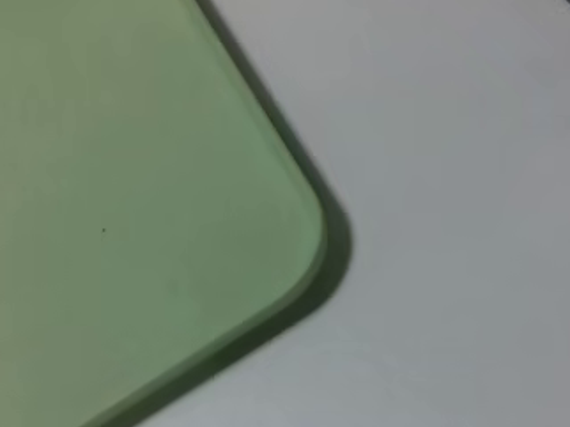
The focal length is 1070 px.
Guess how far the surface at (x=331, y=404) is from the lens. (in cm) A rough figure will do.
about 38 cm
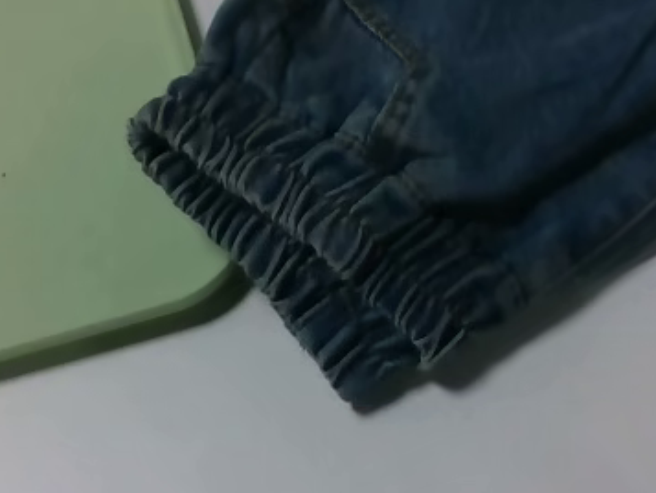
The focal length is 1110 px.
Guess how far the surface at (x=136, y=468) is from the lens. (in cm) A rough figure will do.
about 37 cm
